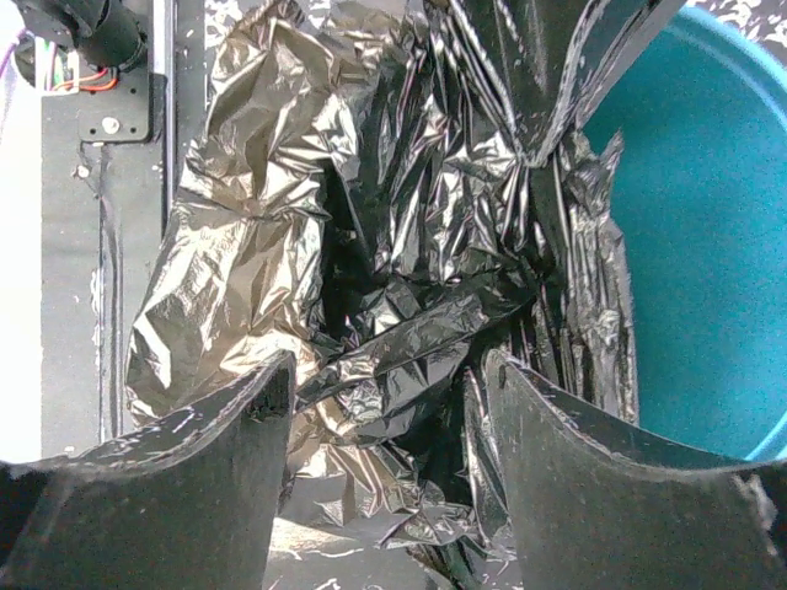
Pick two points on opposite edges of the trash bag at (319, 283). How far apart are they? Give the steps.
Actual size ~ 18.7 cm
Opposite edges: (152, 276), (630, 298)
Apparent size = sqrt((630 - 152)**2 + (298 - 276)**2) = 479 px
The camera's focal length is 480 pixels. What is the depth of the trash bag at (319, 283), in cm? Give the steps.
Depth = focal length * actual size / apparent size = 480 * 18.7 / 479 = 18.7 cm
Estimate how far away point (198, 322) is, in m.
0.191
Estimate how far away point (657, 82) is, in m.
0.251
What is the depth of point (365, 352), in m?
0.183
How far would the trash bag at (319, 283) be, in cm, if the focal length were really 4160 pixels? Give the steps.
Depth = focal length * actual size / apparent size = 4160 * 18.7 / 479 = 162.4 cm
